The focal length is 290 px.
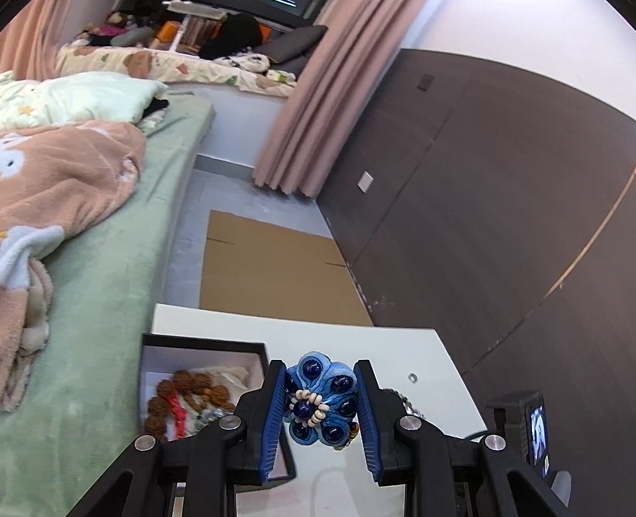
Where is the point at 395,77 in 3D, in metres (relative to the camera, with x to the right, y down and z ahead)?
(0.425, -1.036, 1.341)

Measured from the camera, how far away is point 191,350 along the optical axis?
0.20 meters

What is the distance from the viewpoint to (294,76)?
1408 mm

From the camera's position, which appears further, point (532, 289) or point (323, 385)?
point (532, 289)

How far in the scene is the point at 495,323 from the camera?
0.68 m

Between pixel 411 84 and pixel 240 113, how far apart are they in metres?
0.93

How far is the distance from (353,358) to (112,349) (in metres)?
0.28

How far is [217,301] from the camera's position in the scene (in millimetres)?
888

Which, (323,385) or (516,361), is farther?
(516,361)

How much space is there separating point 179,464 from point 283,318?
0.92 metres

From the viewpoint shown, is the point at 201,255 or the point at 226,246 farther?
the point at 226,246

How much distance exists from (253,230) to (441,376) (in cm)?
108.9

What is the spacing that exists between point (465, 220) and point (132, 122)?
0.99 m

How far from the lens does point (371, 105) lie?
4.947 ft

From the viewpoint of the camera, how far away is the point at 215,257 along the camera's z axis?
41.15 inches

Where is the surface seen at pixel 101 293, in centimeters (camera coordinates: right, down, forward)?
(-23.5, 2.9, 24.5)

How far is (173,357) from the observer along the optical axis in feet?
0.66

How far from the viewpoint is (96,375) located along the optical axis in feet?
0.59

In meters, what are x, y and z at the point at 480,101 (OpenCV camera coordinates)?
(0.601, -0.617, 0.836)

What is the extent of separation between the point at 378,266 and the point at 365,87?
999mm

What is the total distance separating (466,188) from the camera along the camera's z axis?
864 mm

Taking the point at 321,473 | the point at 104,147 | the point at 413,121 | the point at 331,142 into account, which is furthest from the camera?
the point at 331,142

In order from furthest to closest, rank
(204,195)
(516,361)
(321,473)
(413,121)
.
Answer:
(204,195)
(413,121)
(516,361)
(321,473)
